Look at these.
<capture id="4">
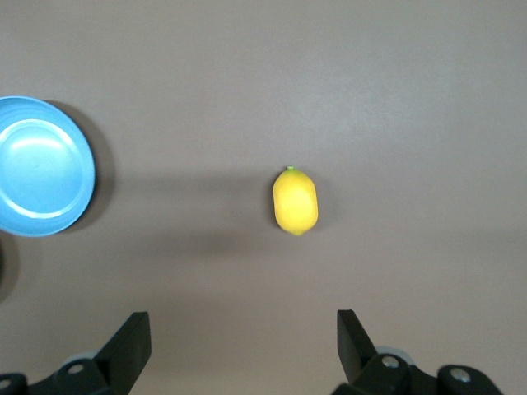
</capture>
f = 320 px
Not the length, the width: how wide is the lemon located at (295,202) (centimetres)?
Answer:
5.6
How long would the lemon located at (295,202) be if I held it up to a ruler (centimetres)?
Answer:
9.1
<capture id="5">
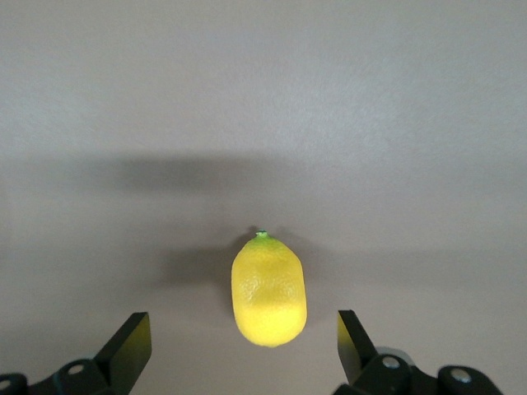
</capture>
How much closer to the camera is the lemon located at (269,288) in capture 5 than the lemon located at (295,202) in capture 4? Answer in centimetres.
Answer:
18.1
